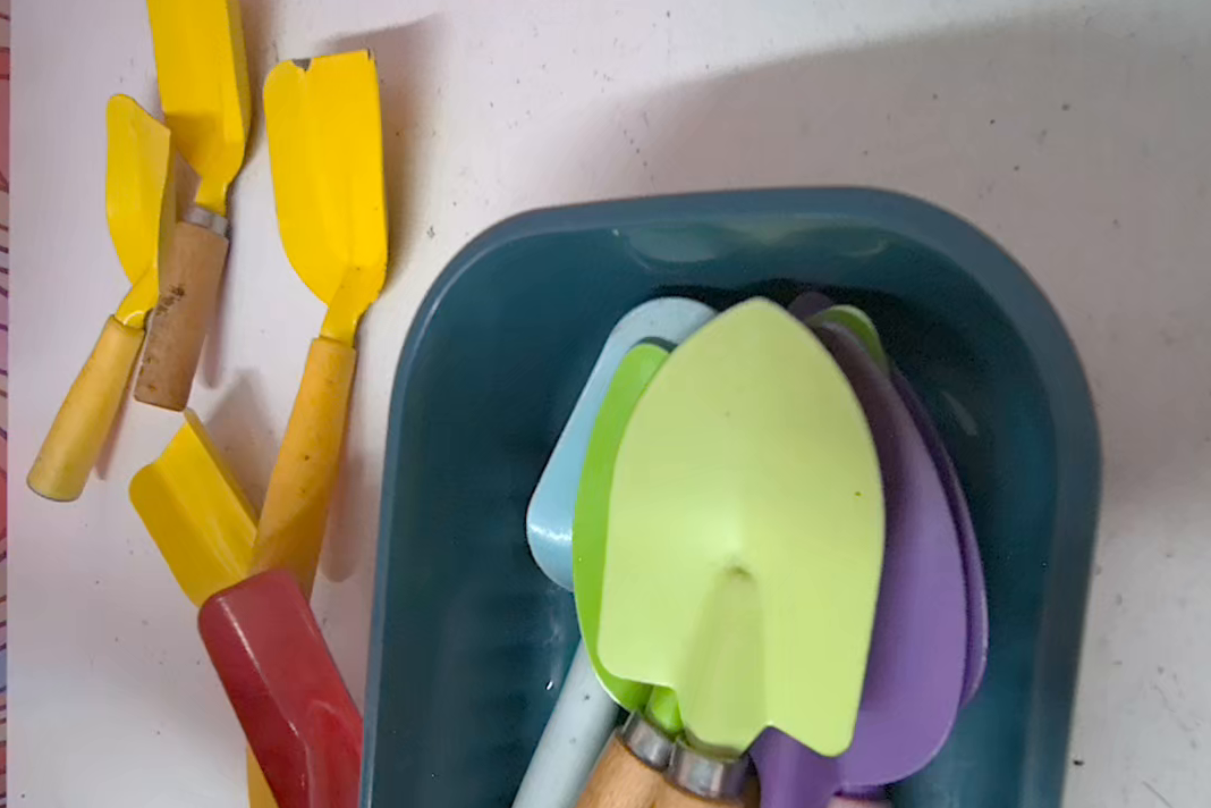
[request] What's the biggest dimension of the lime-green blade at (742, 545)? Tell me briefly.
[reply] Looks like 4.0 inches.
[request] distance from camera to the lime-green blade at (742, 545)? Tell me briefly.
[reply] Around 7.3 inches.
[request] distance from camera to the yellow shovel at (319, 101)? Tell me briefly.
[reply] It's about 11.7 inches away.
